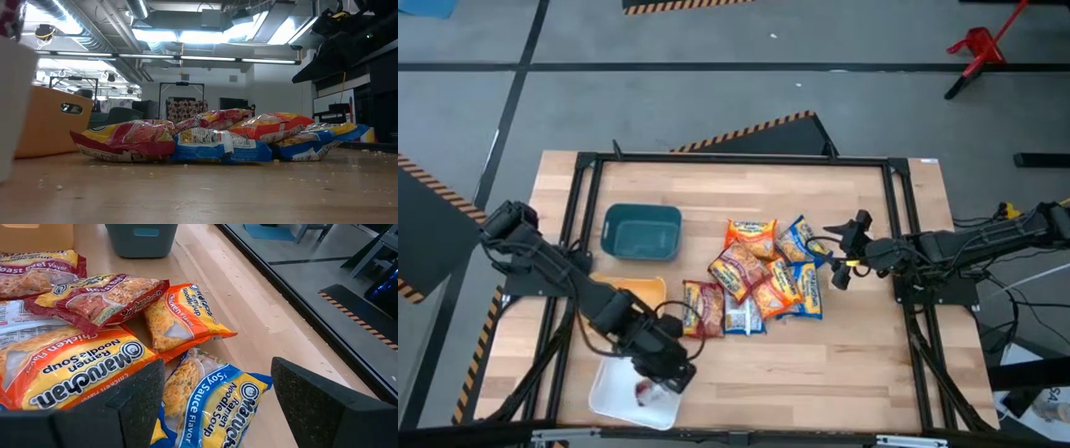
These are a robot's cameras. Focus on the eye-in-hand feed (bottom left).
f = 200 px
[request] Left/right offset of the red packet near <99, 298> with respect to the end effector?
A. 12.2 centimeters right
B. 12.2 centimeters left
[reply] B. 12.2 centimeters left
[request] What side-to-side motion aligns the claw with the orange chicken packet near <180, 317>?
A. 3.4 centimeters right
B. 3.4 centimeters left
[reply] B. 3.4 centimeters left
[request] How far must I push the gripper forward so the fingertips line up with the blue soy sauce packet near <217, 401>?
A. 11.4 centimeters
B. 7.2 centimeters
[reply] B. 7.2 centimeters
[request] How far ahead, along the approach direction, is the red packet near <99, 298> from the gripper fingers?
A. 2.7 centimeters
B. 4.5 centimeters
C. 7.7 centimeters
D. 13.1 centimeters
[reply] D. 13.1 centimeters
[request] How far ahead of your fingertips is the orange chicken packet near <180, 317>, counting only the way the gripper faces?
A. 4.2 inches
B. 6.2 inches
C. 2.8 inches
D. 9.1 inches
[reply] B. 6.2 inches
